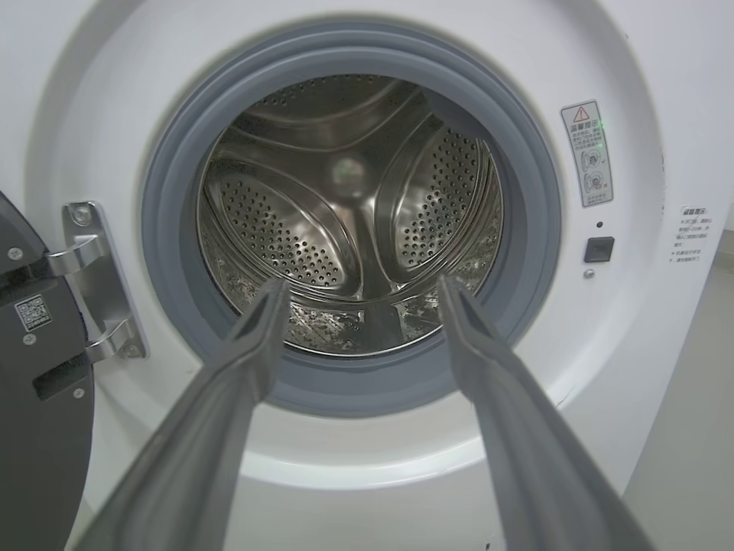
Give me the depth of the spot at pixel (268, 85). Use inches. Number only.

10.0

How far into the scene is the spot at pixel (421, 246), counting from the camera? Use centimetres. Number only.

72.7

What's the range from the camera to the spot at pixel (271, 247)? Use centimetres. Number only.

72.4

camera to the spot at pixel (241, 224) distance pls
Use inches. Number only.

27.6

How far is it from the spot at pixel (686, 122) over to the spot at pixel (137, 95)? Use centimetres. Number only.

38.7

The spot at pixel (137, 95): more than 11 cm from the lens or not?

Yes.

